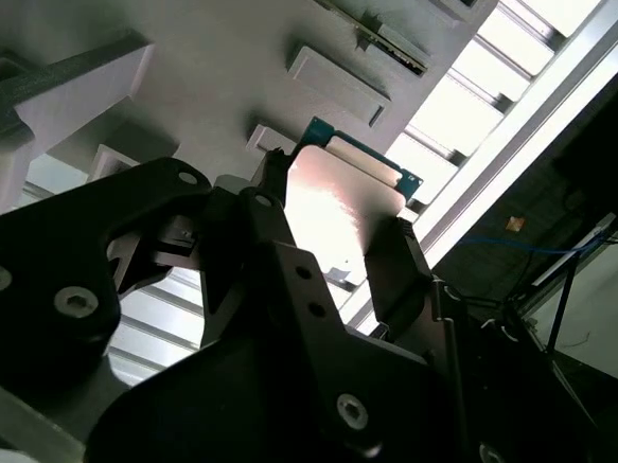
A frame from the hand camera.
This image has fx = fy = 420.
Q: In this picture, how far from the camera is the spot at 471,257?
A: 129.8 centimeters.
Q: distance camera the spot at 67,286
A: 6.6 centimeters.
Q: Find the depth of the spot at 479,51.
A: 23.0 centimeters.
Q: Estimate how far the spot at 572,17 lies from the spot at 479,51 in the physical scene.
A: 4.8 centimeters.
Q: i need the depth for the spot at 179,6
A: 21.0 centimeters.
